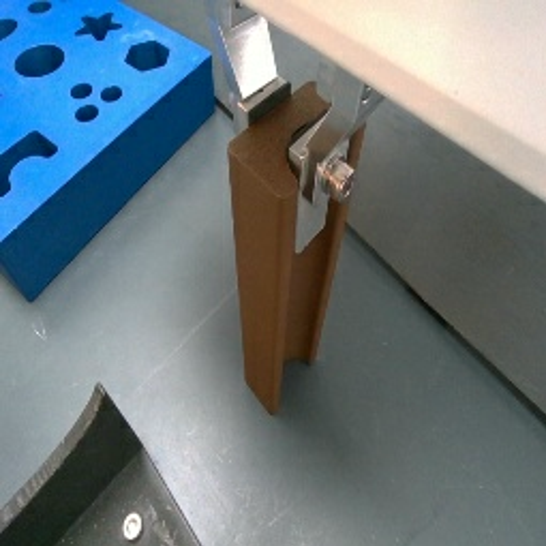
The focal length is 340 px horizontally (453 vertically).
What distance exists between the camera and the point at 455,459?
8.71 inches

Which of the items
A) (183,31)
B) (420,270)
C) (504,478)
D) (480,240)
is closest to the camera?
(504,478)

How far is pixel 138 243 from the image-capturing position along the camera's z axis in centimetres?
28.2

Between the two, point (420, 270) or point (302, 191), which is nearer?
point (302, 191)

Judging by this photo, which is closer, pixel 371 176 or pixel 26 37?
pixel 371 176

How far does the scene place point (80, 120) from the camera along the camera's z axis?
0.925 feet

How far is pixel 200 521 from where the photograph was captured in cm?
19.5

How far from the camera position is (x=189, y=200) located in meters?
0.308

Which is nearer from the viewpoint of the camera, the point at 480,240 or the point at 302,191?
the point at 302,191

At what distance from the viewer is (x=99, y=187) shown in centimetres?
26.7

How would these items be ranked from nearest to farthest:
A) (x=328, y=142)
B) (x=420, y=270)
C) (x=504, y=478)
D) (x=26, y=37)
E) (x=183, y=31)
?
(x=328, y=142), (x=504, y=478), (x=420, y=270), (x=26, y=37), (x=183, y=31)

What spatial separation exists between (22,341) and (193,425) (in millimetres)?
135

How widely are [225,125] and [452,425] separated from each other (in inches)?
11.57

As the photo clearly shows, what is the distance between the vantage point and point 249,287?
0.162 meters

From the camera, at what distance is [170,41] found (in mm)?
332

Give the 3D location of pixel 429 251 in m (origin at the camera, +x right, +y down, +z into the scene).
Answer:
(0.123, -0.013, 0.264)

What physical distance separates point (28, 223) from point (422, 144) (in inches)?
11.57

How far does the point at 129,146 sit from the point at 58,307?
0.112 metres

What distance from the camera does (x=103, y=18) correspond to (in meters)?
0.350

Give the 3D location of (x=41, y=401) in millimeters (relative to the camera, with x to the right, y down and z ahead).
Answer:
(-155, 65, 219)

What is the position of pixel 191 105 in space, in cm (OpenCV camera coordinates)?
(-8.1, -12.5, 33.1)

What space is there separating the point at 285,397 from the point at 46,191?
203 millimetres

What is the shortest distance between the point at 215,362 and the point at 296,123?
153 mm
